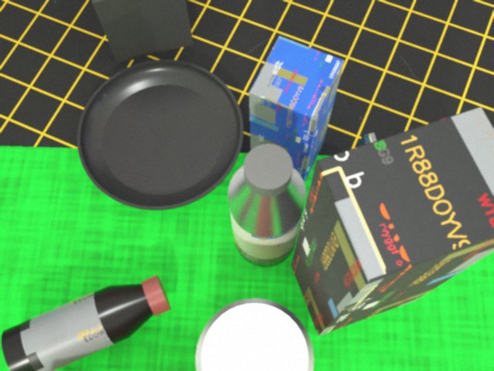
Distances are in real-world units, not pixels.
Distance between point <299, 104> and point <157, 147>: 7.1 in
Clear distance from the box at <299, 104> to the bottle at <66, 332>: 5.0 in
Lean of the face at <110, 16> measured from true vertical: 0 deg
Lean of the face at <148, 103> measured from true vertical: 90 deg
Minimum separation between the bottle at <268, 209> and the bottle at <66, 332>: 2.7 in
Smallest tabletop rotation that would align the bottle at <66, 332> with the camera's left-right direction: 24 deg
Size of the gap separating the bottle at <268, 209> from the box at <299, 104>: 1.1 in
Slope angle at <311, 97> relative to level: 0 deg
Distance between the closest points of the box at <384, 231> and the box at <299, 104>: 2.4 in
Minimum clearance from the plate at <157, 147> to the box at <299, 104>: 0.5 in
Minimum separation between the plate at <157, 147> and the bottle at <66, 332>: 2.3 in
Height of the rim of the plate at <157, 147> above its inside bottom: 0.6 in
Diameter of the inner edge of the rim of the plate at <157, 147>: 5.7 in
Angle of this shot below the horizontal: 69 deg
